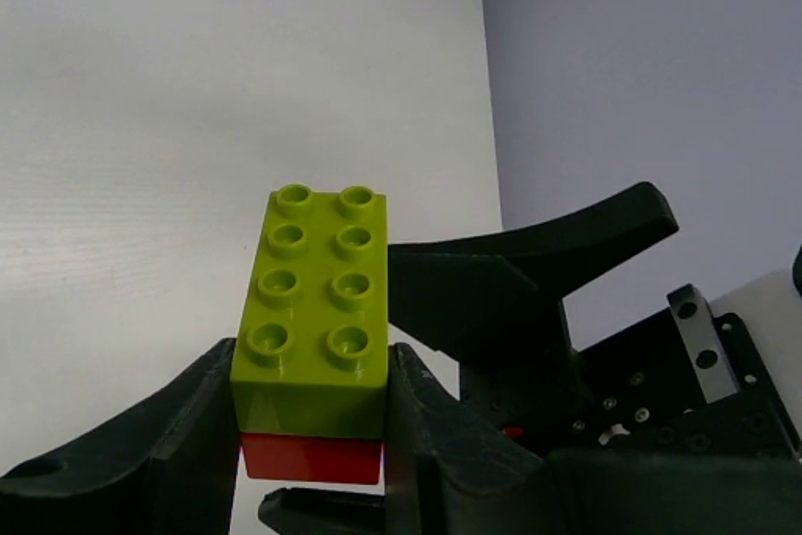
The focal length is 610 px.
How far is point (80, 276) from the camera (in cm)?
33.5
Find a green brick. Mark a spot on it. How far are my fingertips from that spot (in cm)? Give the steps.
Where the fingertips would meet: pixel (307, 354), depth: about 14.9 cm
Green brick: pixel (310, 365), depth: about 12.3 cm
Forward = object depth - fingertip depth = 12.3 - 14.9 = -2.6 cm
Right of the fingertips: about 0.2 cm
Down from the fingertips: about -0.1 cm
Straight-line distance = sqrt(forward^2 + right^2 + down^2) = sqrt((-2.6)^2 + 0.2^2 + (-0.1)^2) = 2.6 cm
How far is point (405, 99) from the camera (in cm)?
57.8
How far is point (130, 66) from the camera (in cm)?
36.2
